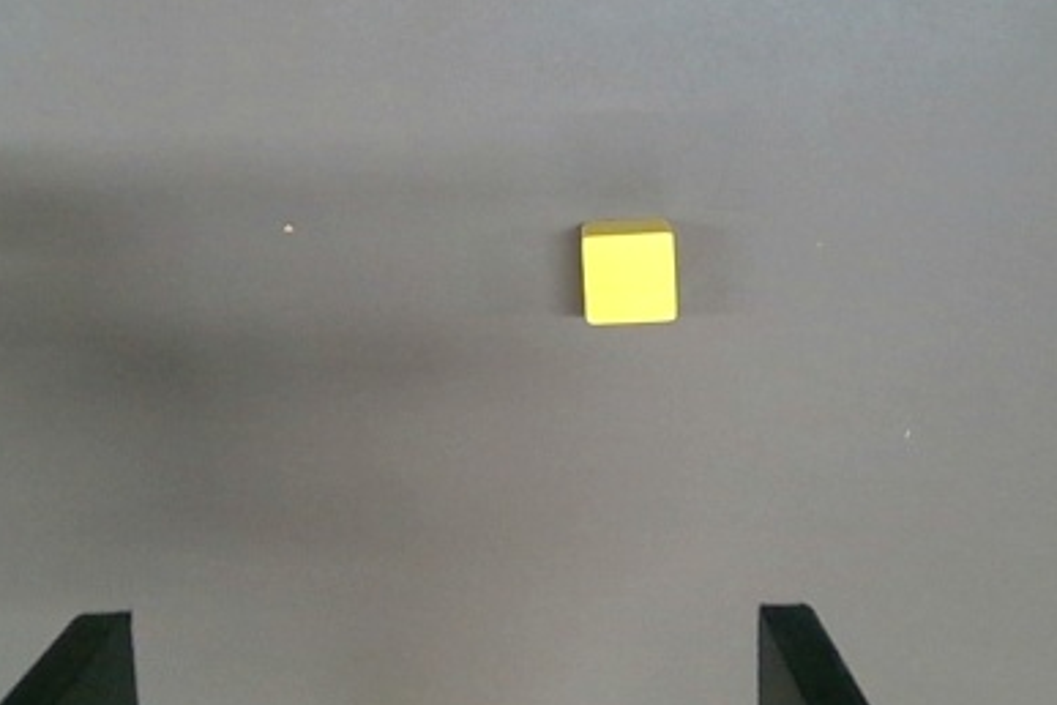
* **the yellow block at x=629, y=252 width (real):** 5.0cm
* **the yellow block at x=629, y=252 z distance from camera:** 57.6cm
